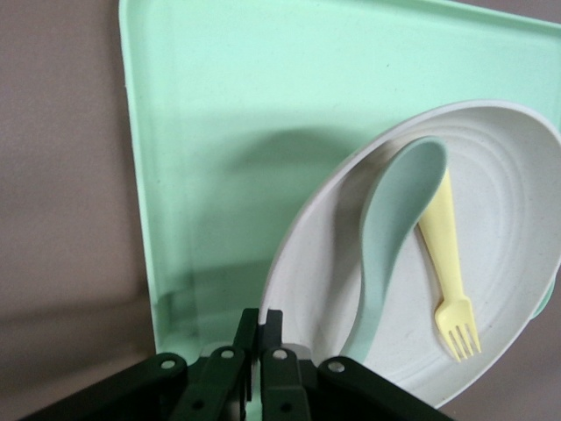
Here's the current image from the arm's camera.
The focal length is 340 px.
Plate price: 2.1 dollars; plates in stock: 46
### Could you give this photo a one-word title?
Tableware

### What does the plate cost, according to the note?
2.1 dollars

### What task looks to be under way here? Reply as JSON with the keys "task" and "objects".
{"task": "handling a plate at a tray", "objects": ["plate", "tray", "spoon", "fork"]}

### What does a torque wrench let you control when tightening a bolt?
The tightening torque

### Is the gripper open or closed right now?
The gripper looks nearly closed, with its fingers close together at the plate's rim.

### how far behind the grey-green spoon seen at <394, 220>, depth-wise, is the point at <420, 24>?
By about 0.073 meters.

